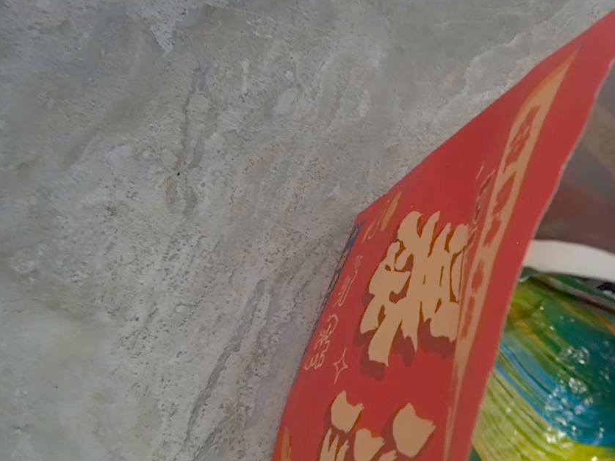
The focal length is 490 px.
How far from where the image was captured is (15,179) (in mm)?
339

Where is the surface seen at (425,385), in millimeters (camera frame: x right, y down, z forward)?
(27, 33, 108)

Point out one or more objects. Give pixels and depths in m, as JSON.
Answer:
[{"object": "rainbow-printed green packet", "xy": [591, 428], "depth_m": 0.114}]

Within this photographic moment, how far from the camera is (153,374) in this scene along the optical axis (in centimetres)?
31.6

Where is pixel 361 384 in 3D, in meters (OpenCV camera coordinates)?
(0.017, 0.044, 0.151)

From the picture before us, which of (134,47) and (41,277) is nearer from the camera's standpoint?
(41,277)

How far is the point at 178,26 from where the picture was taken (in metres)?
0.38

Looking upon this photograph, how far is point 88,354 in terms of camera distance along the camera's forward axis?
31.7 cm

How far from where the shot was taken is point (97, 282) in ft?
1.07

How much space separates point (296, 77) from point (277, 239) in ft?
0.38

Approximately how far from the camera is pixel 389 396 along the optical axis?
127 millimetres

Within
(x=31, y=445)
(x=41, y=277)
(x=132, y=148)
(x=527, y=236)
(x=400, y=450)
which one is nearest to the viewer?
(x=527, y=236)

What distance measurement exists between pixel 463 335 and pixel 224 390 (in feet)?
0.81

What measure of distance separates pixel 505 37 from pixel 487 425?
0.37 meters

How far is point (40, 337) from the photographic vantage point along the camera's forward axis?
31.8cm

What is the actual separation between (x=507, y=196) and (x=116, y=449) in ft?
0.92

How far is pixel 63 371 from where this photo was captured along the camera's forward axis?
0.31 meters

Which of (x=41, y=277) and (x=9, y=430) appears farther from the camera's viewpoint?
(x=41, y=277)
